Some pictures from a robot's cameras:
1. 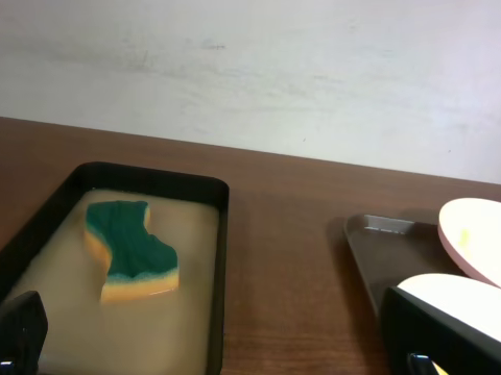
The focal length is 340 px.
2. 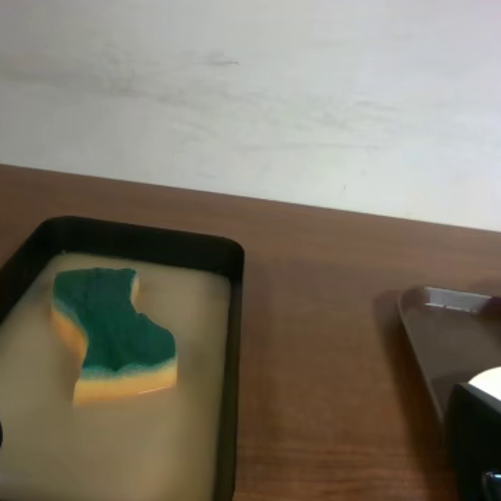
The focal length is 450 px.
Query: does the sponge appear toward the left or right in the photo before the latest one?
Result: left
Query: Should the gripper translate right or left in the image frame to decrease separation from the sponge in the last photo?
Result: left
